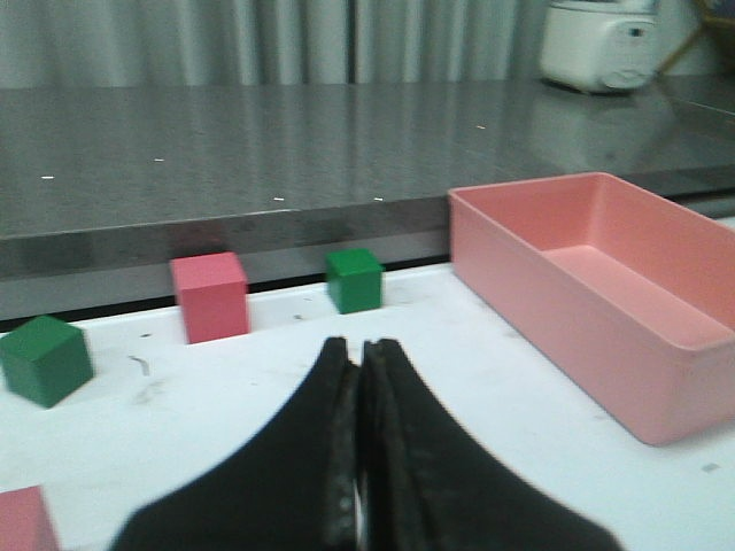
please estimate depth for the surface at 198,25
Answer in cm.
108 cm
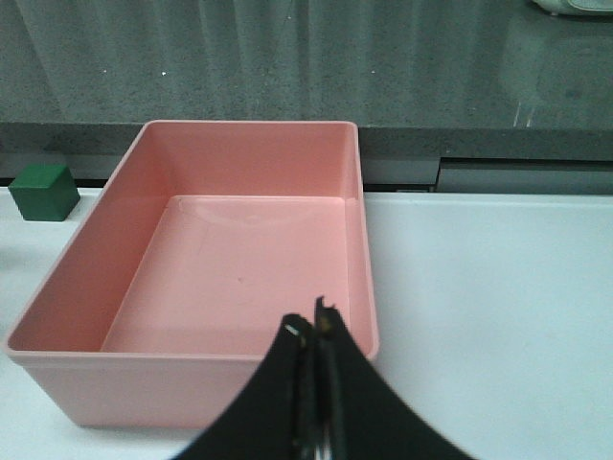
please estimate depth for the surface at 598,227
Answer in cm.
55 cm
